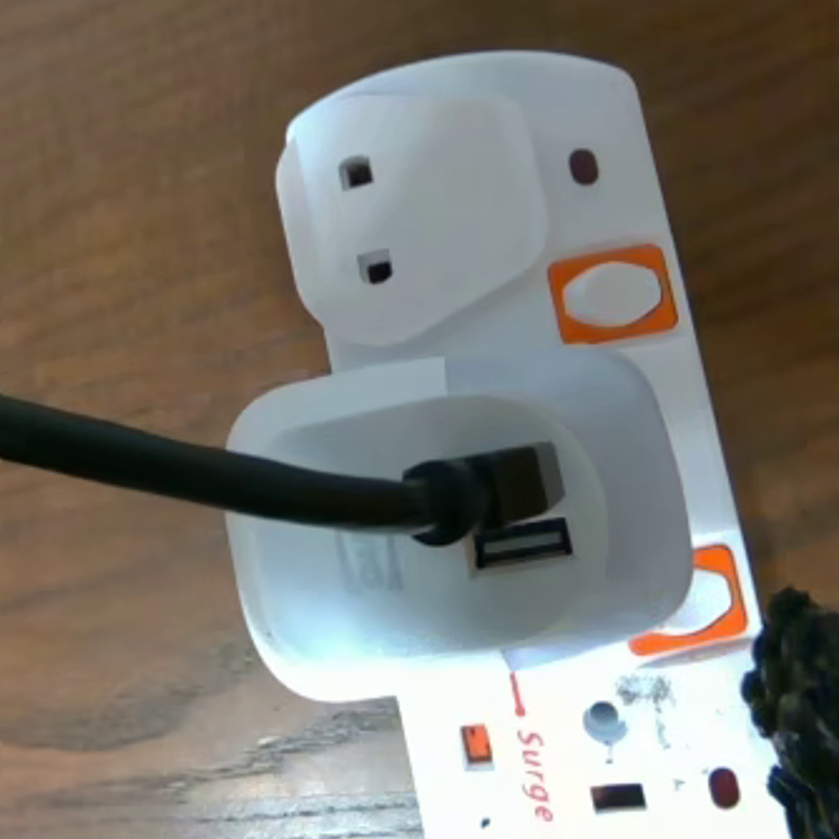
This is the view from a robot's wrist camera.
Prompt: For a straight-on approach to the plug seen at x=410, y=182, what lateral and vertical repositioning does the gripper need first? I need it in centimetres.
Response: 1.7 centimetres to the right / 4.5 centimetres up

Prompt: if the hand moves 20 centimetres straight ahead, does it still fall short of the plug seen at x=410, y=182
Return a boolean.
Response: false

